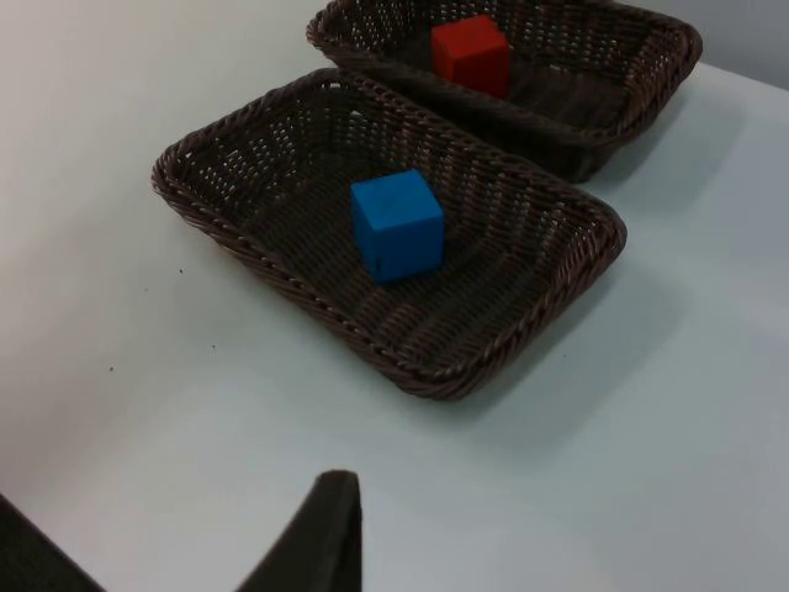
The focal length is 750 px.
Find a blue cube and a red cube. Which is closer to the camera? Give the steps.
Blue cube: at (398, 216), depth ≈ 48.0 cm
Red cube: at (470, 46), depth ≈ 60.6 cm
Comparison: 48.0 < 60.6
Closer: blue cube
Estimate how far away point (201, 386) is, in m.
0.472
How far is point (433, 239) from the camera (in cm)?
49.6
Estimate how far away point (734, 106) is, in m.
0.663
